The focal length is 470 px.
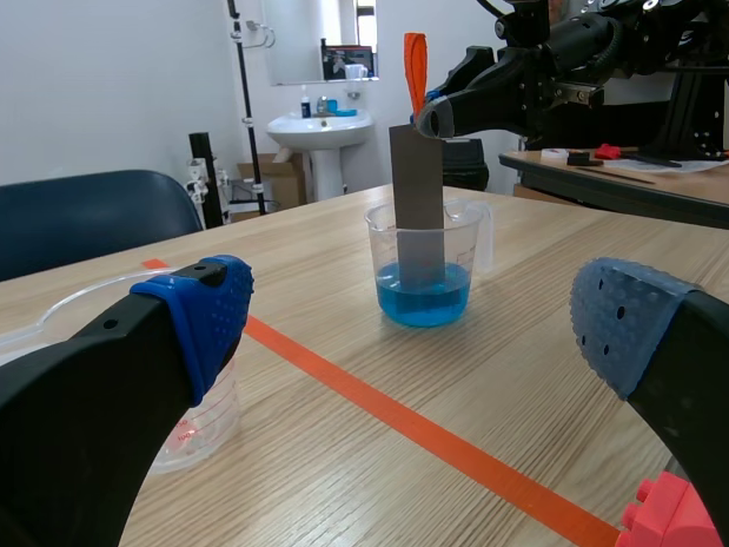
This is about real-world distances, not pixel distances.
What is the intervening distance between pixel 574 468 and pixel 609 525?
3.4 centimetres

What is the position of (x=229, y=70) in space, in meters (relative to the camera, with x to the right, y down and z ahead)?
(-0.662, -0.994, 2.279)

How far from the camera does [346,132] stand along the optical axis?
2.39 metres

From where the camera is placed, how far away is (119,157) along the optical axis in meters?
2.03

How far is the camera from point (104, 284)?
0.856ft

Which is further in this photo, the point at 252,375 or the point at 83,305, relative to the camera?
the point at 252,375

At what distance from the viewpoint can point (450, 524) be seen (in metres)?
0.21

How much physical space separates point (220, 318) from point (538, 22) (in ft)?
1.05

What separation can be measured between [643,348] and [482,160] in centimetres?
221.4

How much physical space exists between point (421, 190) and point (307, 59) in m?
2.50

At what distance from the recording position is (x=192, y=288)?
9.4cm

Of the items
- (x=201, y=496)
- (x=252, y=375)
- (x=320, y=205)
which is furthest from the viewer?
(x=320, y=205)

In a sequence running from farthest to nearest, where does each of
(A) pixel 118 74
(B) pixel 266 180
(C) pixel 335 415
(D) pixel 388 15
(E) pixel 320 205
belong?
(B) pixel 266 180, (D) pixel 388 15, (A) pixel 118 74, (E) pixel 320 205, (C) pixel 335 415

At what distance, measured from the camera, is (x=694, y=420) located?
0.08 m

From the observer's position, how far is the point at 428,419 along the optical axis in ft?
0.89

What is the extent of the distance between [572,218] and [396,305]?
40.5cm

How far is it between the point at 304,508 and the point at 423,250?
193mm

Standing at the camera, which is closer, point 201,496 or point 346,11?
point 201,496

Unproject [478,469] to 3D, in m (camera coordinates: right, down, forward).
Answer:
(0.059, 0.101, 0.235)

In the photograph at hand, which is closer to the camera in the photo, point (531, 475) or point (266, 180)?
point (531, 475)

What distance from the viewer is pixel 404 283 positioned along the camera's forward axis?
35.8 cm

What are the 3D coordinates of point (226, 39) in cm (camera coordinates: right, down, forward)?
(-66.2, -112.5, 224.1)

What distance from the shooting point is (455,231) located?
33.9 centimetres
